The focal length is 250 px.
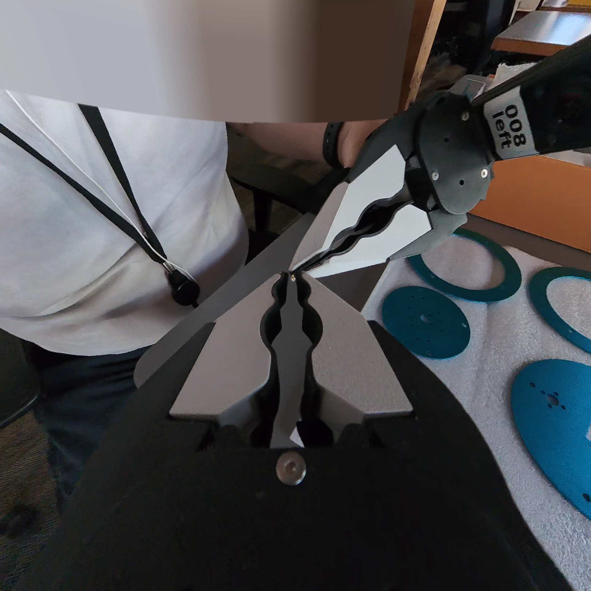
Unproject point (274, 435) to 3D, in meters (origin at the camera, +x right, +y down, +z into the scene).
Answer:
(-0.015, 0.102, 0.181)

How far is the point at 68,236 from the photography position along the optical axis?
0.679 feet

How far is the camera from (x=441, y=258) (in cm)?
28.7

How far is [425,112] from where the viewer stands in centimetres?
15.7

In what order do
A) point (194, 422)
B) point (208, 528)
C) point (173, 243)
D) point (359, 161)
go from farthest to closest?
point (173, 243) > point (359, 161) > point (194, 422) > point (208, 528)

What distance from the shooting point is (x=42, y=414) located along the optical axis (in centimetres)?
31.1

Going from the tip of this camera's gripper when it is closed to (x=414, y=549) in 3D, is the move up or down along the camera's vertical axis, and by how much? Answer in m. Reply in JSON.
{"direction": "down", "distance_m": 0.054}

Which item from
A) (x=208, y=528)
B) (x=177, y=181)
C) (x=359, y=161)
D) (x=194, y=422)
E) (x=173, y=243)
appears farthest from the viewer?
(x=173, y=243)

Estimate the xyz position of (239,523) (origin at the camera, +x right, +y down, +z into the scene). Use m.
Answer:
(-0.010, 0.040, 0.043)

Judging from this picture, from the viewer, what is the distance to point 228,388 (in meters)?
0.070

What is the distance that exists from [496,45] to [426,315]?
1368mm

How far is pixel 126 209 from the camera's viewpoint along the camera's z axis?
22.7cm

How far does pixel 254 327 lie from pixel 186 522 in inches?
2.24

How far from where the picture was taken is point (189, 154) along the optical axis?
0.251 m

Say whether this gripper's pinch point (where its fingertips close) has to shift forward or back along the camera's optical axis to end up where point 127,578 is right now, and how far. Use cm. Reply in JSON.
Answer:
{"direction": "back", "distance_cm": 11.5}

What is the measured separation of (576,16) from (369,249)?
2335mm

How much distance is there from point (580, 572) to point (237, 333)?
0.235 metres

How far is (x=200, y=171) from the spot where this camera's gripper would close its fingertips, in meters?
0.195

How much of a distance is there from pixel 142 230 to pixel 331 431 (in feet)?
0.809

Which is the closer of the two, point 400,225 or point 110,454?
point 110,454

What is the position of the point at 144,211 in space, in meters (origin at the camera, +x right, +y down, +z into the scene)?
(-0.147, -0.081, 0.240)

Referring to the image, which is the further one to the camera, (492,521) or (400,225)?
(400,225)

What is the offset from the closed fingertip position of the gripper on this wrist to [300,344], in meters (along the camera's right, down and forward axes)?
(0.006, 0.058, 0.071)

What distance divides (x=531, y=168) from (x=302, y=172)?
1581mm

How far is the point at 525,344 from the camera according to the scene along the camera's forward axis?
22.3cm

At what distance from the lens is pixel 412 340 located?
223 millimetres

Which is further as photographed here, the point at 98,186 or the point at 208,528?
the point at 98,186
